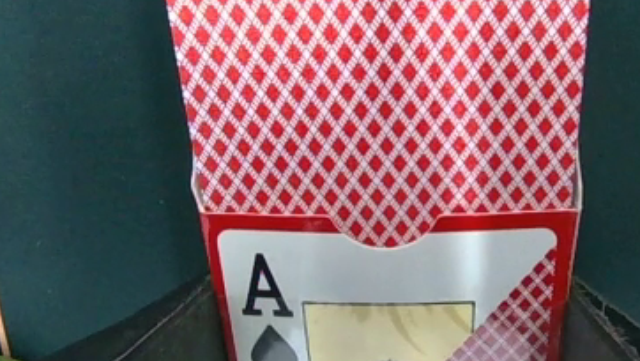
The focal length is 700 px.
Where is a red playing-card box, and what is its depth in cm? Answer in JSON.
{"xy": [380, 71], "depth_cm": 10.7}
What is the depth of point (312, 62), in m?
0.107
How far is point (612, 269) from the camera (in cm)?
14.8
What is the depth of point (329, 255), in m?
0.121
